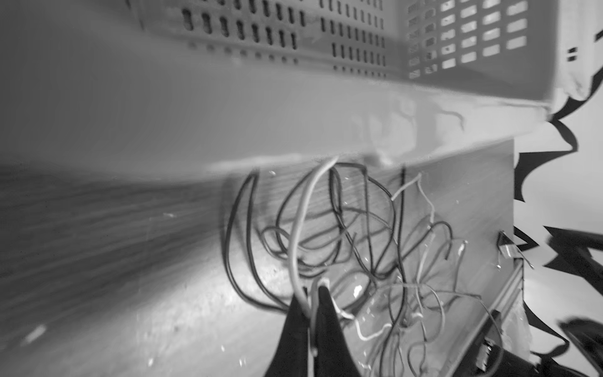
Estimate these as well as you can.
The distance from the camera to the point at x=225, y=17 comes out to 11.3 cm.
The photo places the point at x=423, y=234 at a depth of 25.6 cm.
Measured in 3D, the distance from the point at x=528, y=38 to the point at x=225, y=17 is 19.6 cm.
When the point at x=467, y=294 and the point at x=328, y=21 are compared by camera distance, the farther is the point at x=467, y=294.
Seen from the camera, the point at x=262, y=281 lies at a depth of 13.6 cm.
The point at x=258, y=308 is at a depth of 13.5 cm.
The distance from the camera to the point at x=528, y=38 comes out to 14.2 cm.
